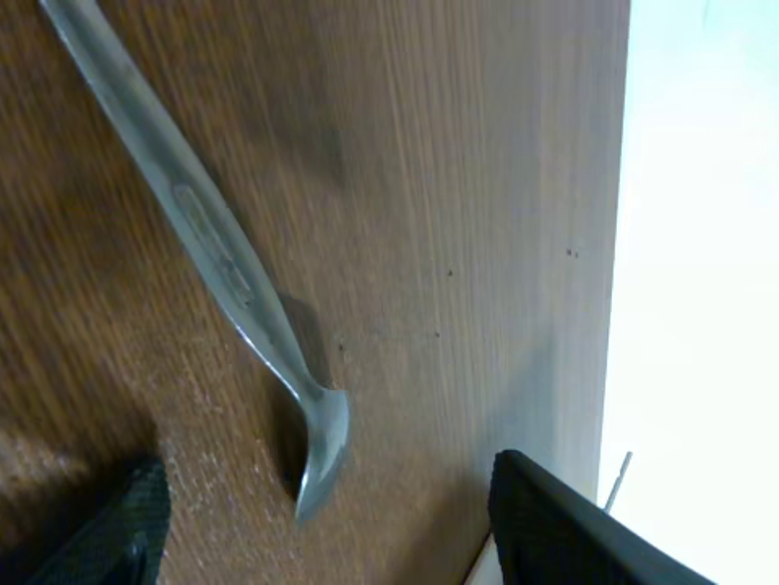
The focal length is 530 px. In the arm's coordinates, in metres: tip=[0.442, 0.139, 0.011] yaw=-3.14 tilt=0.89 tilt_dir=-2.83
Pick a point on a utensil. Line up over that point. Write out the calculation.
Utensil: at (224, 260)
Going straight down, the gripper lands at: (231, 433)
Gap right in the picture ≈ -0.008 m
Gap up in the picture ≈ 0.039 m
Picture right, in the arm's axes = (cos(yaw), sin(yaw)) = (cos(-3.14), sin(-3.14)) = (-1.000, -0.002)
Picture up, in the arm's axes = (-sin(yaw), cos(yaw)) = (0.002, -1.000)
Move = gap right · picture right + gap up · picture up = -0.008 · (-1.000, -0.002) + 0.039 · (0.002, -1.000) = (0.008, -0.039) m
Goal = tip + move = (0.442, 0.139) + (0.008, -0.039) = (0.450, 0.100) m
Distance to move = √(0.008² + (-0.039)²) = 0.040 m
Lined up already (within 0.02 m)? 0.040 ≥ 0.02, so no
